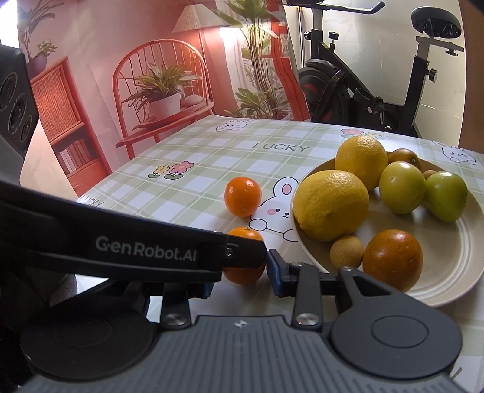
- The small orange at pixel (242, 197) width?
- 3.6 cm.
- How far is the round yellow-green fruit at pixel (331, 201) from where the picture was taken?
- 14.2 cm.
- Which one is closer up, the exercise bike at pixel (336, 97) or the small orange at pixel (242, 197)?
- The small orange.
